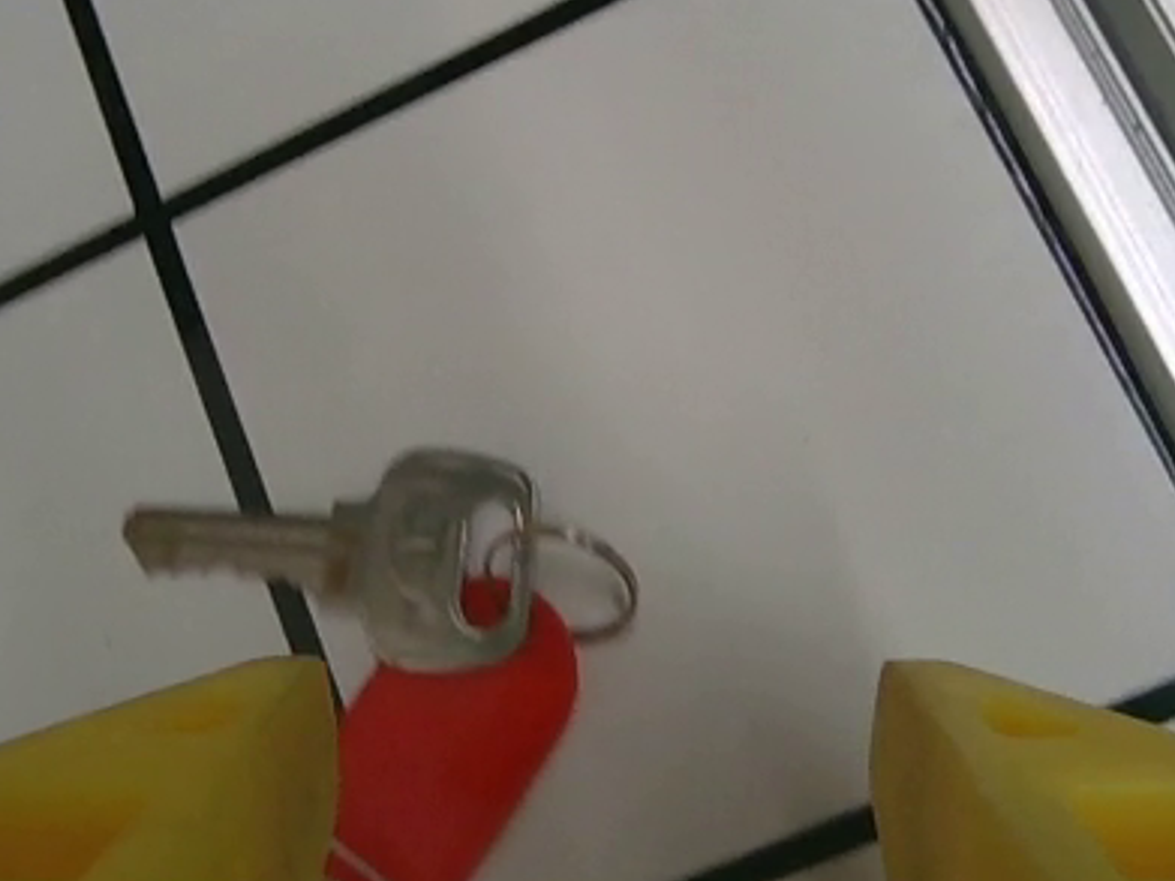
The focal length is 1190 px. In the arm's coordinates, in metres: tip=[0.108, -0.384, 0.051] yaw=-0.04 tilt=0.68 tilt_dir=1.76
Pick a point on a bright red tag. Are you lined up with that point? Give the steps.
Bright red tag: at (443, 750)
Spot straight below the gripper: (670, 658)
Error right in the picture ≈ -0.026 m
Error up in the picture ≈ -0.011 m
Picture right, in the arm's axes = (cos(yaw), sin(yaw)) = (cos(-0.04), sin(-0.04)) = (0.999, -0.040)
Picture up, in the arm's axes = (-sin(yaw), cos(yaw)) = (0.040, 0.999)
Move = error right × picture right + error up × picture up = -0.026 × (0.999, -0.040) + (-0.011) × (0.040, 0.999) = (-0.026, -0.010) m
Goal = tip + move = (0.108, -0.384) + (-0.026, -0.010) = (0.082, -0.394) m
Length of the move = √((-0.026)² + (-0.010)²) = 0.028 m
Lined up (within 0.02 m)? 0.028 ≥ 0.02, so no
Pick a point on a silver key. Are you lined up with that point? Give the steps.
Silver key: at (389, 554)
Spot straight below the gripper: (670, 658)
Error right in the picture ≈ -0.032 m
Error up in the picture ≈ 0.011 m
Picture right, in the arm's axes = (cos(yaw), sin(yaw)) = (cos(-0.04), sin(-0.04)) = (0.999, -0.040)
Picture up, in the arm's axes = (-sin(yaw), cos(yaw)) = (0.040, 0.999)
Move = error right × picture right + error up × picture up = -0.032 × (0.999, -0.040) + 0.011 × (0.040, 0.999) = (-0.032, 0.012) m
Goal = tip + move = (0.108, -0.384) + (-0.032, 0.012) = (0.076, -0.372) m
Length of the move = √((-0.032)² + 0.012²) = 0.034 m
Lined up (within 0.02 m)? 0.034 ≥ 0.02, so no
